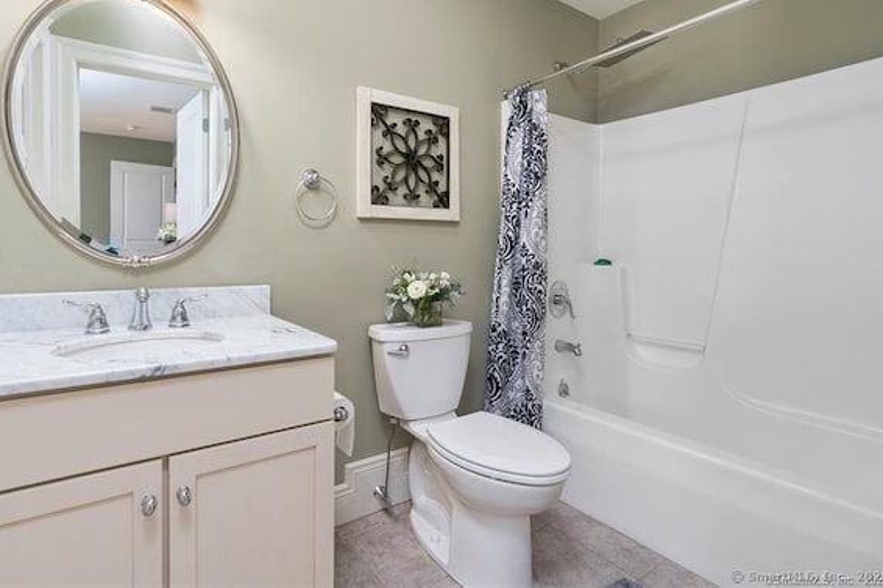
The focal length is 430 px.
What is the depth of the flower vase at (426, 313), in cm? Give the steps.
Opposite edges: (411, 315), (442, 315)
True size ≈ 12.5 cm
Size in pixels = 442 − 411 = 31 px
Depth = focal length × true size / size in pixels = 430 × 12.5 / 31 = 173.4 cm
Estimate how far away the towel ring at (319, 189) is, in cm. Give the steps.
Opposite edges: (315, 169), (315, 228)
True size ≈ 22.0 cm
Size in pixels = 228 − 169 = 59 px
Depth = focal length × true size / size in pixels = 430 × 22.0 / 59 = 160.3 cm
